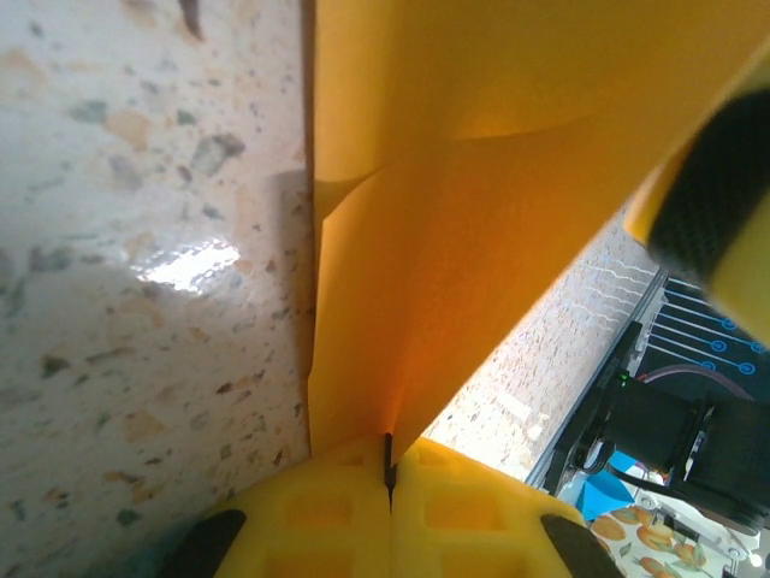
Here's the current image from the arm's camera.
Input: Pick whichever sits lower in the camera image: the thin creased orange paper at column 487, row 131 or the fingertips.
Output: the fingertips
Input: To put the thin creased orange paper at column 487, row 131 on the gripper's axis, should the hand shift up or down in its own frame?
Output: up
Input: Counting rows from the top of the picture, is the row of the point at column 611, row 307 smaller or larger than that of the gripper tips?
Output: smaller
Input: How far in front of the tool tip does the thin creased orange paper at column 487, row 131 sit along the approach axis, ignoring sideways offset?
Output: approximately 0.7 centimetres
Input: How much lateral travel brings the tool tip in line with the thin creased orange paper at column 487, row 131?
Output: right: 1.4 centimetres
